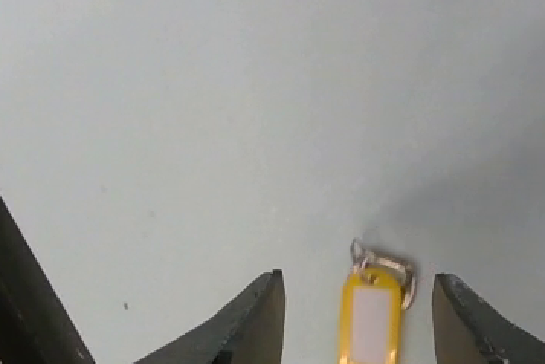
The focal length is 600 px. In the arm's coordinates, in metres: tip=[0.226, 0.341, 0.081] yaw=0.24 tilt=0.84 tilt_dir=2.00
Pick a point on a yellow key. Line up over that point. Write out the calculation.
Yellow key: pixel (373, 332)
Spot straight below the gripper: (399, 248)
Offset right in the picture ≈ -0.010 m
Offset up in the picture ≈ -0.031 m
Picture right, in the arm's axes = (cos(yaw), sin(yaw)) = (cos(0.24), sin(0.24)) = (0.971, 0.238)
Picture up, in the arm's axes = (-sin(yaw), cos(yaw)) = (-0.238, 0.971)
Move = offset right × picture right + offset up × picture up = -0.010 × (0.971, 0.238) + (-0.031) × (-0.238, 0.971) = (-0.002, -0.032) m
New position = tip + move = (0.226, 0.341) + (-0.002, -0.032) = (0.224, 0.309) m
Length of the move = √((-0.002)² + (-0.032)²) = 0.032 m
Lined up to begin with (within 0.02 m)? 0.032 ≥ 0.02, so no
